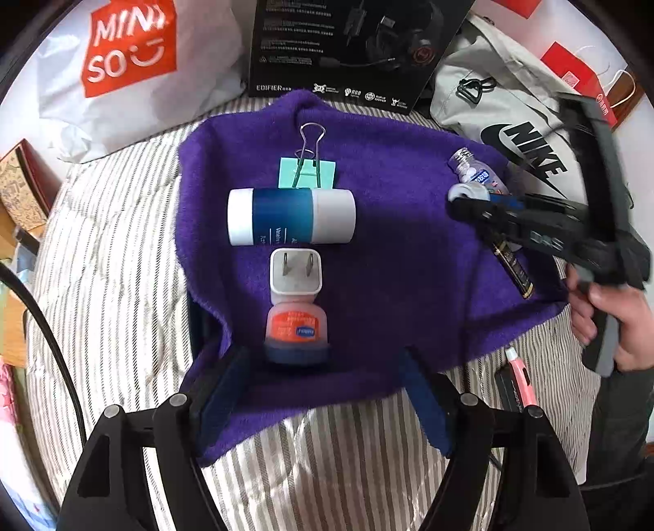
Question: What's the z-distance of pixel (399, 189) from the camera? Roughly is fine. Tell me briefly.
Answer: The camera is separated from pixel (399, 189) by 20 cm.

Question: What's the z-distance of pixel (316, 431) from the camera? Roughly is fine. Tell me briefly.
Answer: The photo places pixel (316, 431) at a depth of 13 cm.

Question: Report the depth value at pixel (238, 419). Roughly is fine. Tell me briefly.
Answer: The range from the camera to pixel (238, 419) is 12 cm.

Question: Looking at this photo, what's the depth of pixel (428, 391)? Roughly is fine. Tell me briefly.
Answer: The depth of pixel (428, 391) is 8 cm.

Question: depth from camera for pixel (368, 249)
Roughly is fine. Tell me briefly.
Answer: The distance from the camera to pixel (368, 249) is 18 cm.

